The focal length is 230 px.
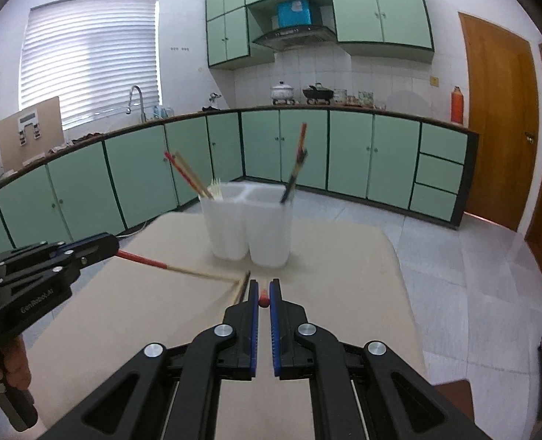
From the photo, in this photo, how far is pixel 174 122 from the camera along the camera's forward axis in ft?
4.967

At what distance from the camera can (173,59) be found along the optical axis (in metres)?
1.765

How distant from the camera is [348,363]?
64mm

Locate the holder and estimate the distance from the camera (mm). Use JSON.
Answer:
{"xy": [249, 227], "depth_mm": 354}

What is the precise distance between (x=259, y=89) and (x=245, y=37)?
747mm

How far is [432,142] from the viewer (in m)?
1.224

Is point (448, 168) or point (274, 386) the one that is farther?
point (448, 168)

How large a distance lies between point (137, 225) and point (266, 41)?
80.04 inches

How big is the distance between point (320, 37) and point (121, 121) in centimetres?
197.1

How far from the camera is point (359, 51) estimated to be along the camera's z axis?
1501 millimetres

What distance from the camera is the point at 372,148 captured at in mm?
1532

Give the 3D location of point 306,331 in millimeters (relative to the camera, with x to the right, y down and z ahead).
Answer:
(13, 41, 77)

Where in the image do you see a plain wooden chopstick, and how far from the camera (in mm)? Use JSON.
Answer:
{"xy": [241, 289], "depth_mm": 335}

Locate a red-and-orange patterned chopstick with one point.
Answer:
(264, 300)

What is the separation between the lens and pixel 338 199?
187.9 centimetres

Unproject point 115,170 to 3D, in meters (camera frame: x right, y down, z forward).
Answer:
(-1.051, -0.352, 1.254)

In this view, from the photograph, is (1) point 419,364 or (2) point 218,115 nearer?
(1) point 419,364

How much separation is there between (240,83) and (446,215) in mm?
2695

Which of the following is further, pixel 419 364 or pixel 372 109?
pixel 372 109

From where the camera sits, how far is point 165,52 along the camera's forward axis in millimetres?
1658
